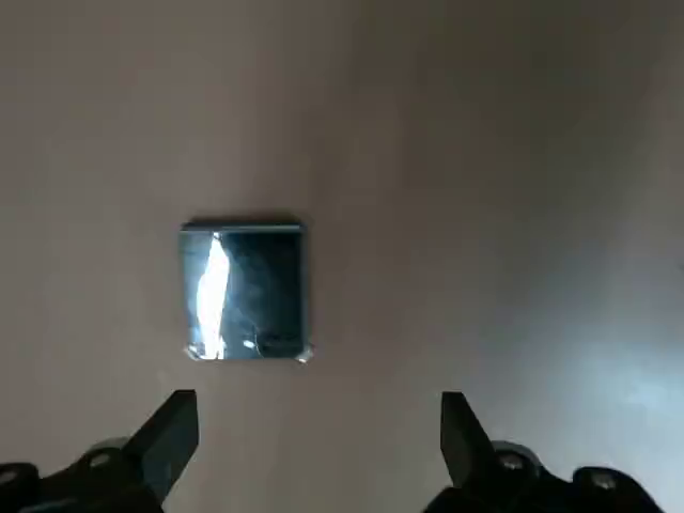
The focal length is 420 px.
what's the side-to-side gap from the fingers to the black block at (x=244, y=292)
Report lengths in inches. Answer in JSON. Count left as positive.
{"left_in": 2.1}
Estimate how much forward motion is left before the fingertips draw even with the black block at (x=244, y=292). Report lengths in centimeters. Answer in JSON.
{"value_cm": 9.7}
